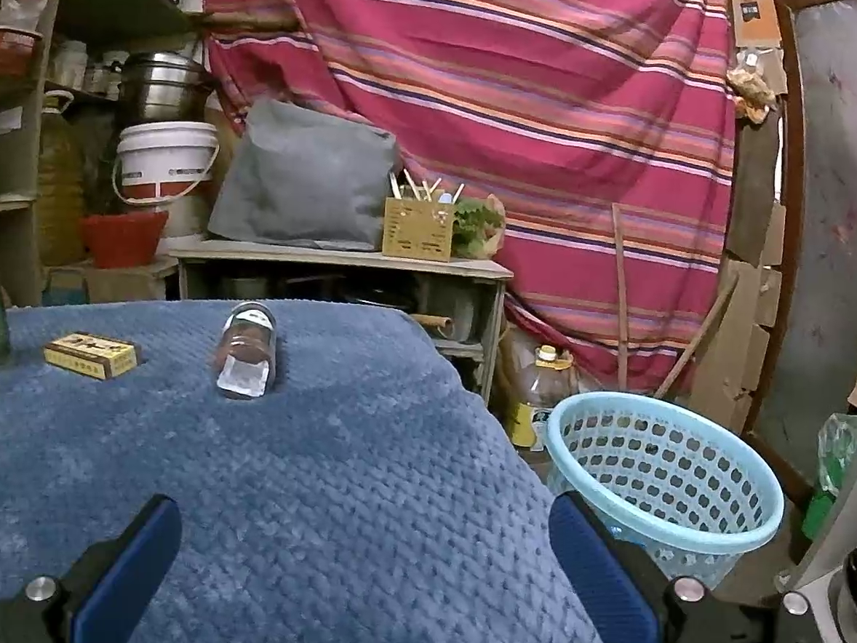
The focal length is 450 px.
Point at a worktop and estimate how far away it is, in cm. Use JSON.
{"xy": [325, 577], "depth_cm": 20.2}
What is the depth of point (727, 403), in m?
1.324
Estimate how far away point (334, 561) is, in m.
0.214
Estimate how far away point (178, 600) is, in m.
0.176
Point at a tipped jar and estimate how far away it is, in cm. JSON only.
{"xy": [249, 359], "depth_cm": 39.4}
